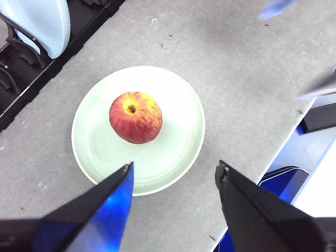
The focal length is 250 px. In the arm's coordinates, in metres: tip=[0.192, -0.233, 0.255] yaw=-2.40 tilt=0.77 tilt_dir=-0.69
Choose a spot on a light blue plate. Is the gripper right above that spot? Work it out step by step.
Light blue plate: at (34, 15)
Spot straight below the gripper: (201, 208)
Gap right in the image ~ -0.262 m
Gap up in the image ~ 0.311 m
Image right, in the arm's axes = (cos(yaw), sin(yaw)) = (cos(-2.40), sin(-2.40)) = (-0.737, -0.675)
Image up, in the arm's axes = (-sin(yaw), cos(yaw)) = (0.675, -0.737)
Move = gap right * image right + gap up * image up = -0.262 * (-0.737, -0.675) + 0.311 * (0.675, -0.737) = (0.403, -0.052) m
Goal = tip + move = (0.192, -0.233) + (0.403, -0.052) = (0.595, -0.285) m
Length of the move = sqrt(0.403**2 + (-0.052)**2) = 0.406 m
Lined up (within 0.02 m)? 0.406 >= 0.02, so no
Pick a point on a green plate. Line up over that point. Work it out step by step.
Green plate: at (171, 157)
Spot straight below the gripper: (201, 208)
Gap right in the image ~ -0.039 m
Gap up in the image ~ 0.071 m
Image right, in the arm's axes = (cos(yaw), sin(yaw)) = (cos(-2.40), sin(-2.40)) = (-0.737, -0.675)
Image up, in the arm's axes = (-sin(yaw), cos(yaw)) = (0.675, -0.737)
Move = gap right * image right + gap up * image up = -0.039 * (-0.737, -0.675) + 0.071 * (0.675, -0.737) = (0.077, -0.026) m
Goal = tip + move = (0.192, -0.233) + (0.077, -0.026) = (0.269, -0.259) m
Length of the move = sqrt(0.077**2 + (-0.026)**2) = 0.081 m
Already lined up (within 0.02 m)? 0.081 >= 0.02, so no
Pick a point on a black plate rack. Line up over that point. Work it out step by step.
Black plate rack: at (27, 85)
Spot straight below the gripper: (201, 208)
Gap right in the image ~ -0.282 m
Gap up in the image ~ 0.200 m
Image right, in the arm's axes = (cos(yaw), sin(yaw)) = (cos(-2.40), sin(-2.40)) = (-0.737, -0.675)
Image up, in the arm's axes = (-sin(yaw), cos(yaw)) = (0.675, -0.737)
Move = gap right * image right + gap up * image up = -0.282 * (-0.737, -0.675) + 0.200 * (0.675, -0.737) = (0.343, 0.043) m
Goal = tip + move = (0.192, -0.233) + (0.343, 0.043) = (0.535, -0.190) m
Length of the move = sqrt(0.343**2 + 0.043**2) = 0.346 m
Already lined up (within 0.02 m)? 0.346 >= 0.02, so no
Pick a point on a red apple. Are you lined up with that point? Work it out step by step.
Red apple: at (135, 116)
Spot straight below the gripper: (201, 208)
Gap right in the image ~ -0.069 m
Gap up in the image ~ 0.100 m
Image right, in the arm's axes = (cos(yaw), sin(yaw)) = (cos(-2.40), sin(-2.40)) = (-0.737, -0.675)
Image up, in the arm's axes = (-sin(yaw), cos(yaw)) = (0.675, -0.737)
Move = gap right * image right + gap up * image up = -0.069 * (-0.737, -0.675) + 0.100 * (0.675, -0.737) = (0.118, -0.027) m
Goal = tip + move = (0.192, -0.233) + (0.118, -0.027) = (0.310, -0.260) m
Length of the move = sqrt(0.118**2 + (-0.027)**2) = 0.121 m
Lined up (within 0.02 m)? 0.121 >= 0.02, so no
